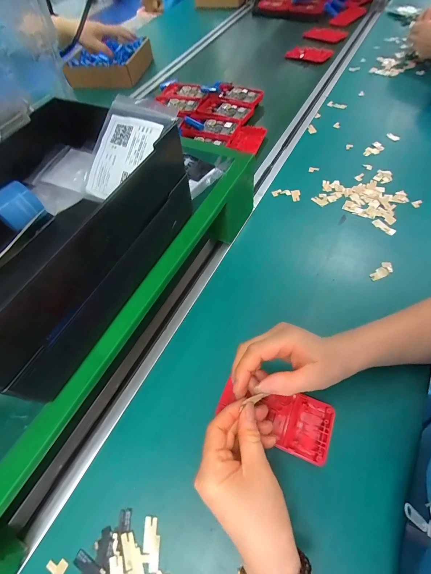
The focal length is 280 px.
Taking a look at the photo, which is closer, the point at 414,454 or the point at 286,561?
the point at 286,561

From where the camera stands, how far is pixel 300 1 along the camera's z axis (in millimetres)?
947

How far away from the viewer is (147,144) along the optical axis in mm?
253

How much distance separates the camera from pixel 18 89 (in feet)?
0.890

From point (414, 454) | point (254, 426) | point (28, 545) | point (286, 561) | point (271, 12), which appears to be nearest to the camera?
point (286, 561)

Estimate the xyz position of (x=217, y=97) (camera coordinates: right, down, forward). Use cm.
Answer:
(0.5, -45.6, 66.7)

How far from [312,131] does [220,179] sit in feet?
1.137

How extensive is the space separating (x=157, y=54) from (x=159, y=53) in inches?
0.53

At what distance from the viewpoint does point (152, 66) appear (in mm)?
878

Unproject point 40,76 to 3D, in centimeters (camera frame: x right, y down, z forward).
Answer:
(-17.7, -21.2, 28.0)

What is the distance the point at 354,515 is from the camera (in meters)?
0.287

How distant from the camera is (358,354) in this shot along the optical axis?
276 mm

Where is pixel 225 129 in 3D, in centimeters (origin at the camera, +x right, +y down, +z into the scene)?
(2.2, -34.1, 60.0)

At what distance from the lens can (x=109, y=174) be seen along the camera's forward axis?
0.263 meters

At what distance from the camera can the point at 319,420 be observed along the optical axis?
30.8 centimetres

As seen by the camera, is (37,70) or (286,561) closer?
(286,561)

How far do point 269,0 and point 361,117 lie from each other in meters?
0.768

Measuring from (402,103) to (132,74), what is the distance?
67.6cm

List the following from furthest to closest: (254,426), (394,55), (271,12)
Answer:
1. (271,12)
2. (394,55)
3. (254,426)

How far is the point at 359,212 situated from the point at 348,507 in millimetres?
408

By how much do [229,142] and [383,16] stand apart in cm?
74.7

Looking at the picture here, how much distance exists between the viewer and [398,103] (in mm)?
620

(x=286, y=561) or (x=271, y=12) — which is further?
(x=271, y=12)
